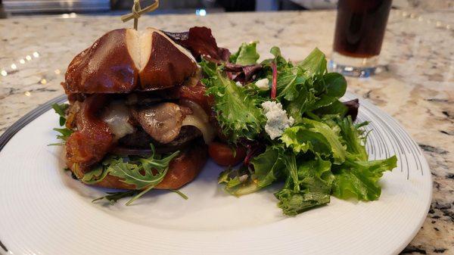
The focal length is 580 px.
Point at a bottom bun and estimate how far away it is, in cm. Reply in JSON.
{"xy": [175, 171], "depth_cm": 44.3}
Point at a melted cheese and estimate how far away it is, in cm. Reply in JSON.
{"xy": [199, 121], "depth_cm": 46.1}
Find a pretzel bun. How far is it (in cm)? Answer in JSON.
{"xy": [129, 64], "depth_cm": 42.0}
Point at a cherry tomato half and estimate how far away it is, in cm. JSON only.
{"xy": [225, 153], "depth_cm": 46.6}
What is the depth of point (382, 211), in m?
0.388
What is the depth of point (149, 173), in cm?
43.0
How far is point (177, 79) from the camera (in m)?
0.442
